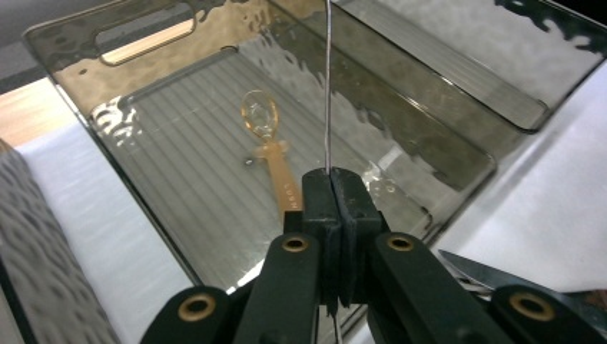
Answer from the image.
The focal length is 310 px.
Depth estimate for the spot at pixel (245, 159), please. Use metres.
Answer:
0.245 metres
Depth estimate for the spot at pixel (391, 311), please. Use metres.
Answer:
0.064 metres
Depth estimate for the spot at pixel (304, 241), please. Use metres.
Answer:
0.071 metres
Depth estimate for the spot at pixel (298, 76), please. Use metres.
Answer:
0.261 metres
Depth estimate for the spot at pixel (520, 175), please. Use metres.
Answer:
0.254 metres
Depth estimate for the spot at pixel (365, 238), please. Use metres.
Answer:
0.078 metres
